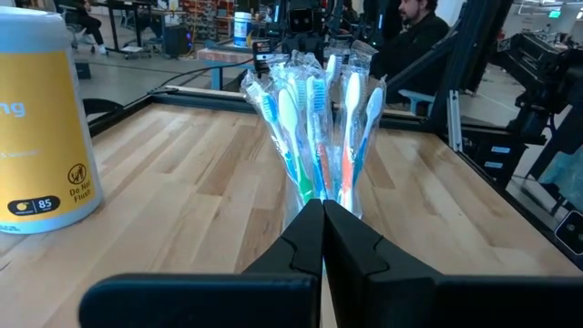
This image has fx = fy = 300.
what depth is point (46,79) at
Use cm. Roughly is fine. 25 centimeters
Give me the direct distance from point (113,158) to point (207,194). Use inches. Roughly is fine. 7 inches
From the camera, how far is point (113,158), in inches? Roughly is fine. 17 inches
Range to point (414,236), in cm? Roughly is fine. 34 centimeters
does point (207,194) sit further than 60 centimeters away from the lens no
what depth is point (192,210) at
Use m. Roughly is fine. 0.34 meters
